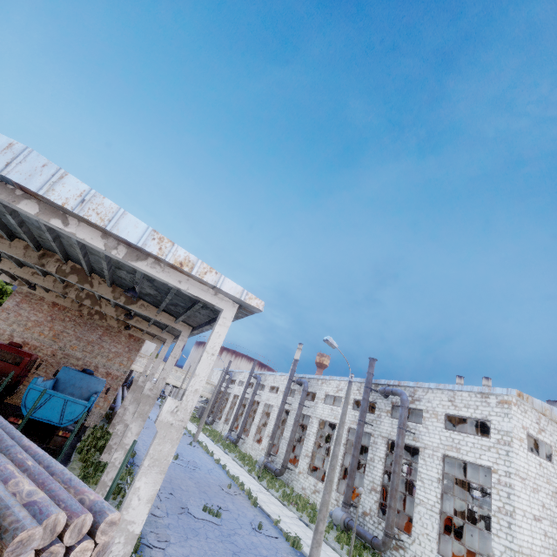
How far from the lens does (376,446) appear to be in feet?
73.5

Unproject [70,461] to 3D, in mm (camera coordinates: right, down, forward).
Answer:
(-10533, 9297, 14133)

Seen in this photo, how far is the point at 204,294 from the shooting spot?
8.35 meters

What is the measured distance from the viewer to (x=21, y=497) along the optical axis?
3.33 m

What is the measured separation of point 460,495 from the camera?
31.1 m

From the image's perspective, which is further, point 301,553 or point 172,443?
point 301,553

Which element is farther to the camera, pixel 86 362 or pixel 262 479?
pixel 262 479

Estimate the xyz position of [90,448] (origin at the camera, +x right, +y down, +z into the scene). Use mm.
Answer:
(-11217, 10176, 16656)

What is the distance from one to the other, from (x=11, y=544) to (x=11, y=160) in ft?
24.9

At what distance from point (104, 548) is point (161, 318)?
11.1 meters

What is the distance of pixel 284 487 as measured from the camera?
2702cm

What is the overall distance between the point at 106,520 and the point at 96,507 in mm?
249

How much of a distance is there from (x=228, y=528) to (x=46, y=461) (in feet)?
43.8

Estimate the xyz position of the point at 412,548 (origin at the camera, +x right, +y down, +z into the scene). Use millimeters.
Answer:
(8215, 16510, 17016)

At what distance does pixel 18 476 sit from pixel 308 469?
97.5 feet

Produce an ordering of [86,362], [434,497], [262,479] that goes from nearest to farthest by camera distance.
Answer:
[434,497], [86,362], [262,479]

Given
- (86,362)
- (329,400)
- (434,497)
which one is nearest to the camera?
(434,497)

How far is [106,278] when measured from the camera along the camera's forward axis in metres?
12.0

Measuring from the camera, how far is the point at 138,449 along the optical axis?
69.9 feet

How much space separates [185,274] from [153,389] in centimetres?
800

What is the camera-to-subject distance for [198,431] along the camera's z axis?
33.3 metres

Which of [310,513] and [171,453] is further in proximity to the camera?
[310,513]

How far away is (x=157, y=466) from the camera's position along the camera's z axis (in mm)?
6750
